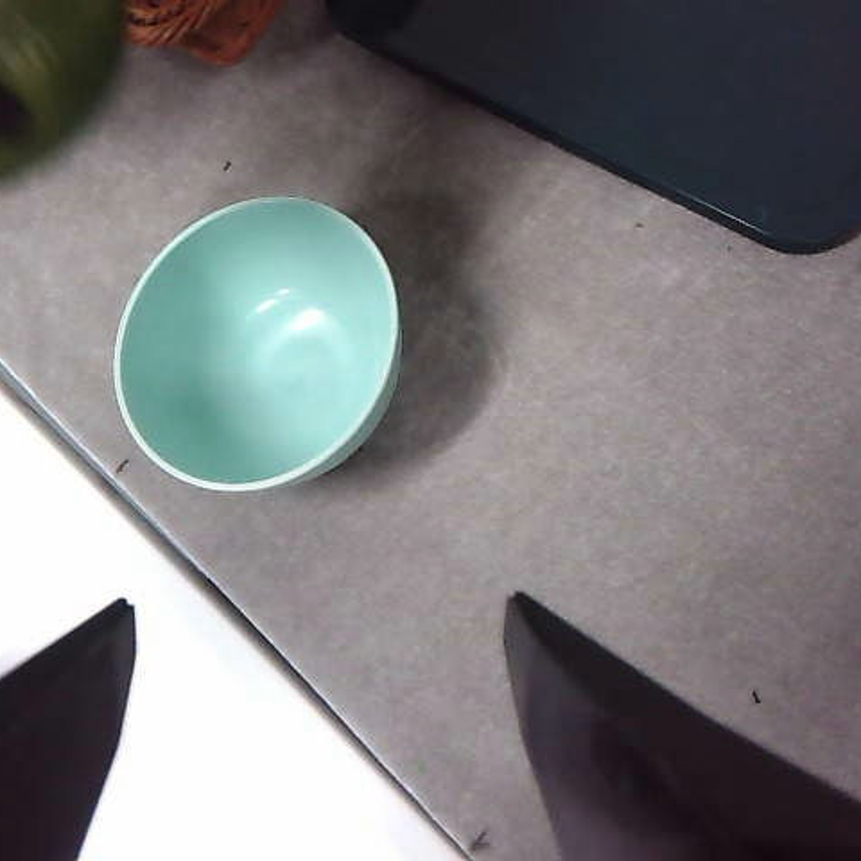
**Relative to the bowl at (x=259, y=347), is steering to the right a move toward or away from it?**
Away from.

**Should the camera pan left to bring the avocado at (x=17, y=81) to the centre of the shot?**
Yes.

